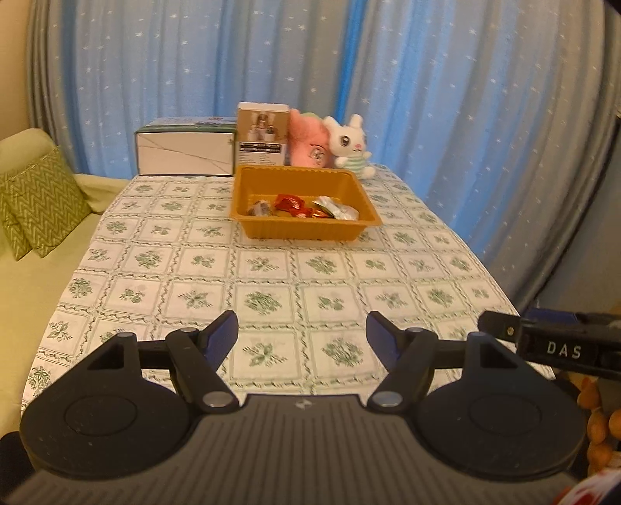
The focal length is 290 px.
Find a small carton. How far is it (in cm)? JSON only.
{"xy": [262, 123], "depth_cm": 69.0}
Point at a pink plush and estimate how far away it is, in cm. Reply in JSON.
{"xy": [309, 137], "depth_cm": 75.0}
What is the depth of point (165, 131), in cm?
64.1
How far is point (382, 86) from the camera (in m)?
0.818
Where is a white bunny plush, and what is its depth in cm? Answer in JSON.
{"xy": [348, 144], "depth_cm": 73.0}
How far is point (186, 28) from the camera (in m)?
0.754
